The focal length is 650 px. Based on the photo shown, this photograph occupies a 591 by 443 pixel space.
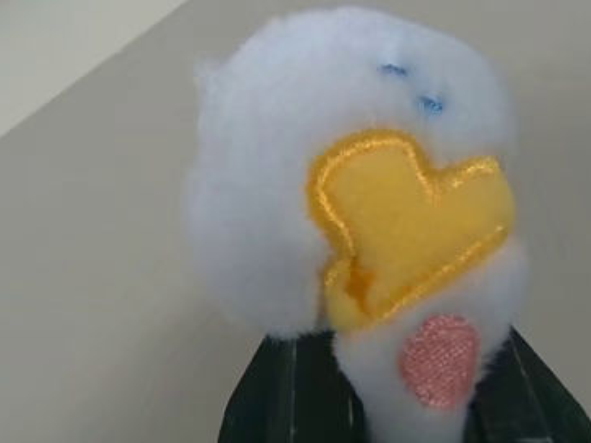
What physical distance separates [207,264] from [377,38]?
3.4 cm

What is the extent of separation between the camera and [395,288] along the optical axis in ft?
0.216

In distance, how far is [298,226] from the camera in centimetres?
7.0

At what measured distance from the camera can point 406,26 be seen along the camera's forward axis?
0.083 meters

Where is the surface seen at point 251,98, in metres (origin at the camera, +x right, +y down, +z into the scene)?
(-0.005, -0.014, 0.075)

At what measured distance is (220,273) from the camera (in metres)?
0.075

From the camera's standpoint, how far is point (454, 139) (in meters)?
0.074

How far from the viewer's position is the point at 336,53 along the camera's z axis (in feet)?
0.250

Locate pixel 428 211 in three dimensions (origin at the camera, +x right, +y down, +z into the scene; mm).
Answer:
(14, -1, 68)

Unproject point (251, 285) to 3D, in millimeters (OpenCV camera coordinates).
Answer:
(-5, 7, 73)

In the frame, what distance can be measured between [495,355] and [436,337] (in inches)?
0.46

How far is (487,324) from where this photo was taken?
66 mm

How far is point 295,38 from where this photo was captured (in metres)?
0.079

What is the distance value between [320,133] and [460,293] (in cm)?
2.3

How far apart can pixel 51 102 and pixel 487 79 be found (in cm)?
24.5

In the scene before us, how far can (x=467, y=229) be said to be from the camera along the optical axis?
6.7cm

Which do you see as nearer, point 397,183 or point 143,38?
point 397,183

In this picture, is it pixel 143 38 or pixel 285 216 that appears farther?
pixel 143 38

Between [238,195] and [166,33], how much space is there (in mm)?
230
